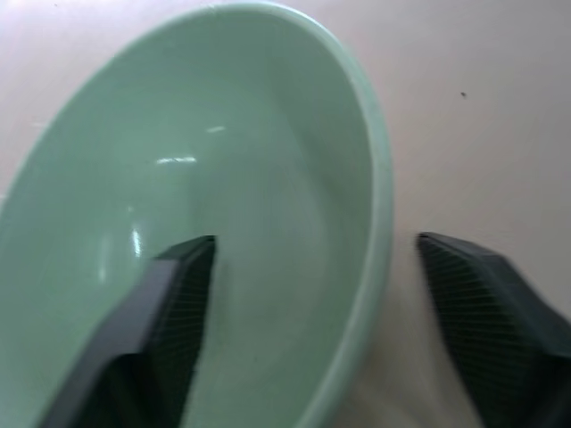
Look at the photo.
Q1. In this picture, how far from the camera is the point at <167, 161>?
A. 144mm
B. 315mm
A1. A

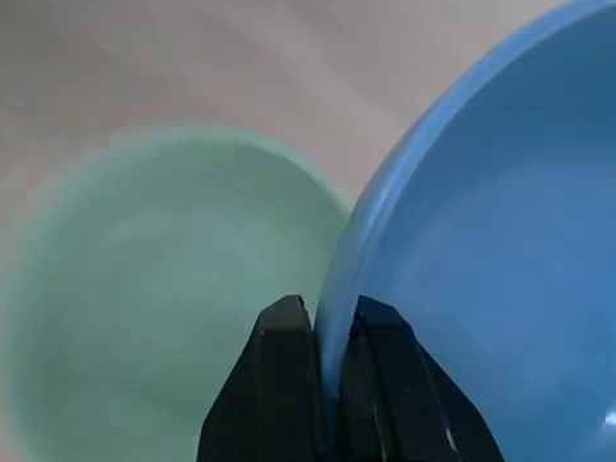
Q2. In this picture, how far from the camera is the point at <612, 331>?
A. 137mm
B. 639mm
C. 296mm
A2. A

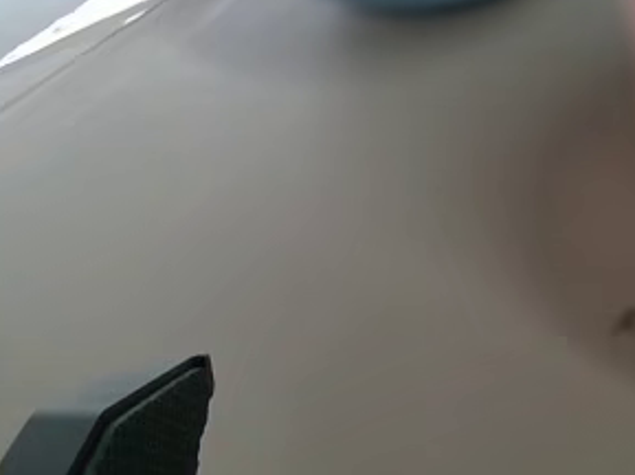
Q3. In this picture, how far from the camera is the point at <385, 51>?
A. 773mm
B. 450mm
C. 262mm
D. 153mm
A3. C

